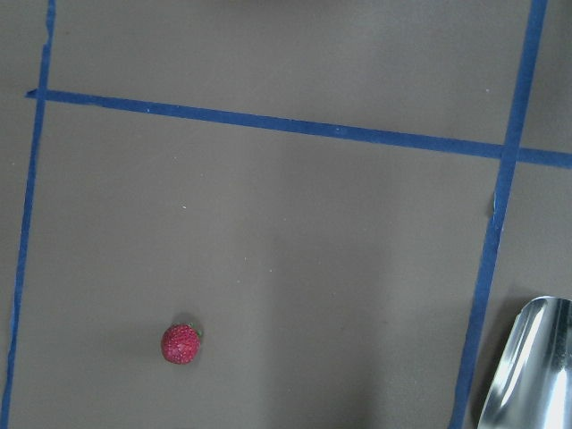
Input: The metal scoop at (527, 366) — depth, in centimeters? No need to be exact. Just the number.
Output: 29
Input: Which of the point at (54, 161) and the point at (305, 34) is at the front, depth-wise?
Output: point at (305, 34)
Input: Find the distance between the point at (305, 34) and the metal scoop at (527, 366). I need it in centimeters. No need to be exact. Just the number.
Output: 29
Input: What is the distance between the camera and the point at (77, 138), in centimeters? No need to be exact. Just the number.
Output: 37
Input: is the point at (216, 302) further away than 80 centimetres from cam
Output: no
Input: Estimate the distance that separates the point at (351, 410) and the point at (386, 239). I need it in centimeters. No need to be exact. Just the number.
Output: 14
Input: Guess how far the point at (386, 239) is from the lens. I need it in centimeters. No need to be exact. Just the number.
Output: 31
